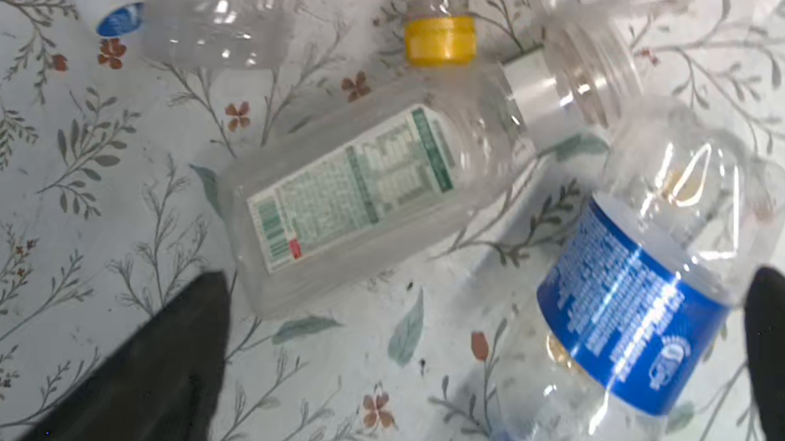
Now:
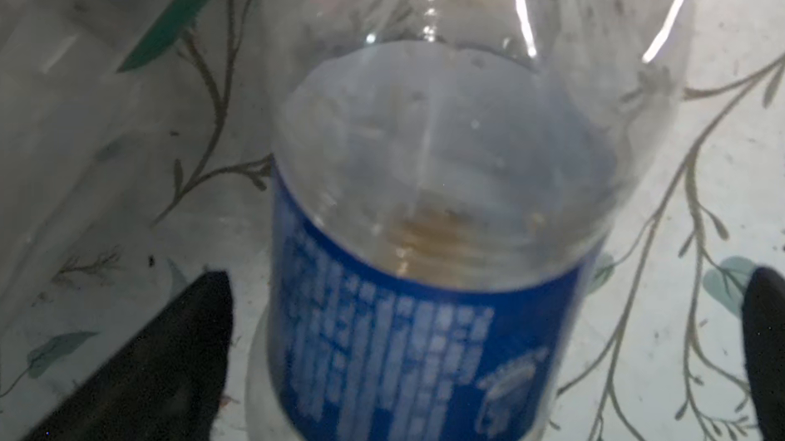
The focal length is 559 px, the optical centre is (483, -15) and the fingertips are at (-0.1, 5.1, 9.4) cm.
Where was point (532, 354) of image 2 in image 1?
[686, 343]
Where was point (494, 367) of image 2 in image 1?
[671, 334]
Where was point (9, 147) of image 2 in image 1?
[505, 163]
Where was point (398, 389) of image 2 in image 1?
[630, 321]
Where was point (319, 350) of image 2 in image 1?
[597, 293]
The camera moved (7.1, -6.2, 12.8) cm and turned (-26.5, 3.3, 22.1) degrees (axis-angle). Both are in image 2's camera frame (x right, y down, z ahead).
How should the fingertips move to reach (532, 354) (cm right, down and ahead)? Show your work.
Match in image 1: (686, 343)
Lens distortion: small
Without the rotation = (686, 343) rotated by (26.5, -3.3, -22.1) degrees = (684, -31)
Parallax in y = -31 - 354 = -385 px
Pixels from centre = -31 - (-15) = -16 px
Depth = (focal length * move down - pixels from centre * move ahead) / parallax = (559 * (-6.2) - (-16) * 12.8) / (-385) = (-3465.8 - (-204.8)) / (-385) = -3261 / (-385) = 8.5 cm
Right of the camera ~ 0.7 cm
Down from the camera ~ 5.2 cm
Offset = (right, down, depth) - fingertips = (0.7, 5.2, 8.5) - (-0.1, 5.1, 9.4) = (0.8, 0.1, -0.9) cm
Between the fingers? yes
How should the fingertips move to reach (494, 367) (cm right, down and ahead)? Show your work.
Match in image 1: (671, 334)
Lens distortion: small
Without the rotation = (671, 334) rotated by (26.5, -3.3, -22.1) degrees = (670, -32)
Parallax in y = -32 - 367 = -399 px
Pixels from centre = -32 - (-15) = -17 px
Depth = (focal length * move down - pixels from centre * move ahead) / parallax = (559 * (-6.2) - (-17) * 12.8) / (-399) = (-3465.8 - (-217.6)) / (-399) = -3248.2 / (-399) = 8.1 cm
Right of the camera ~ 0.2 cm
Down from the camera ~ 5.2 cm
Offset = (right, down, depth) - fingertips = (0.2, 5.2, 8.1) - (-0.1, 5.1, 9.4) = (0.3, 0.1, -1.3) cm
Between the fingers? yes
